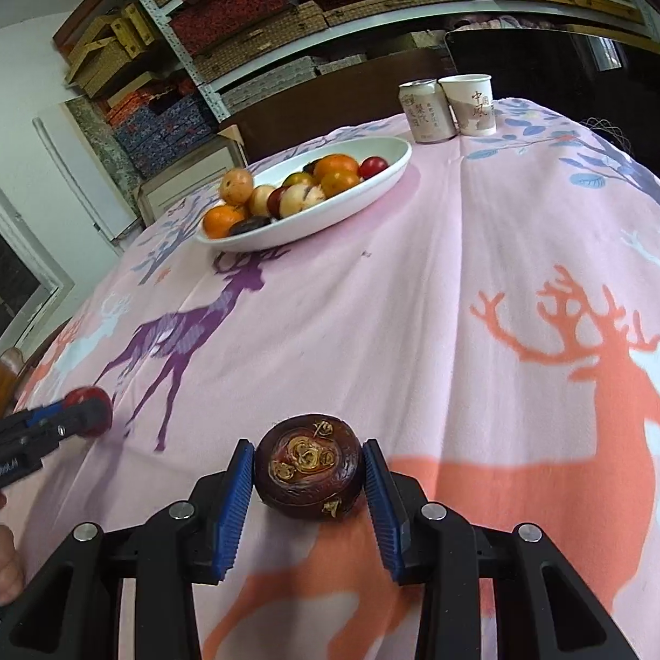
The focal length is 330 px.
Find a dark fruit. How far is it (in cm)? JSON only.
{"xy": [308, 465], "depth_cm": 10.9}
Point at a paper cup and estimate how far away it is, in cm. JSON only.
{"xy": [482, 117], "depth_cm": 29.2}
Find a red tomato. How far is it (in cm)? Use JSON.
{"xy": [371, 166], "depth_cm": 28.0}
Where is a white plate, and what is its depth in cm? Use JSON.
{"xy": [308, 222], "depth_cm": 24.9}
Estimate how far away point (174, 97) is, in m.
1.099
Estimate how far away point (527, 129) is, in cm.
27.0
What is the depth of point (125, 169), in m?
1.314
